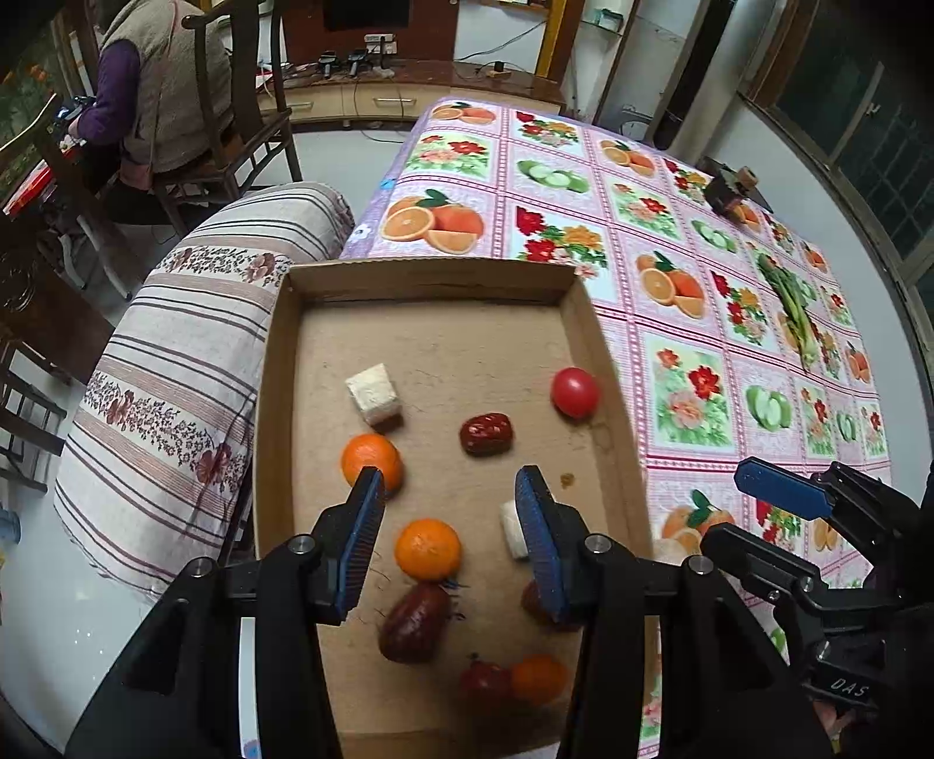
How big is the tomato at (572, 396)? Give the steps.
Actual size ≈ 3.0 cm
Edge pixels: (563, 412), (587, 372)
Apparent size = √((587 - 563)² + (412 - 372)²) = 47 px
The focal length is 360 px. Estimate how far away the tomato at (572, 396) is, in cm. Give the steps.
Depth = focal length · actual size / apparent size = 360 · 3.0 / 47 = 23.0 cm
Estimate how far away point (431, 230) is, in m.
0.285
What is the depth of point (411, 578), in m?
0.179
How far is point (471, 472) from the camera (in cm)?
20.8
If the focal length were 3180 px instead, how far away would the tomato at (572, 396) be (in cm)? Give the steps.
Depth = focal length · actual size / apparent size = 3180 · 3.0 / 47 = 203.0 cm
